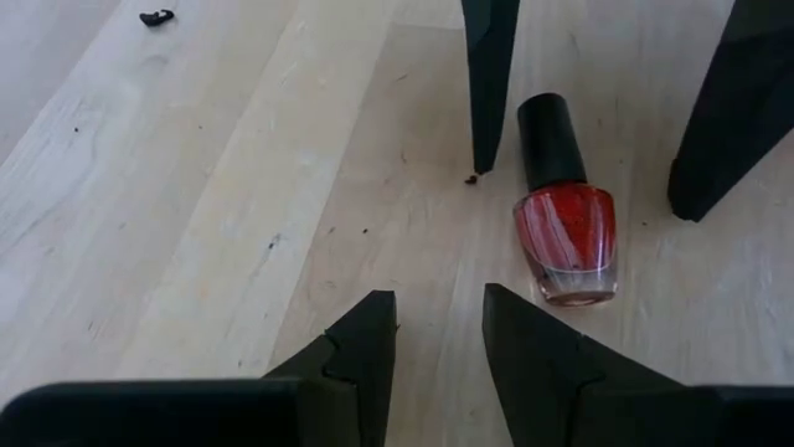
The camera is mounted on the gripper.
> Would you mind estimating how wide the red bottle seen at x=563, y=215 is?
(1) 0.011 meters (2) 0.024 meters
(2)
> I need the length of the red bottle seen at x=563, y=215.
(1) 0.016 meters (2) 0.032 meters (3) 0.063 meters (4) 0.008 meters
(3)
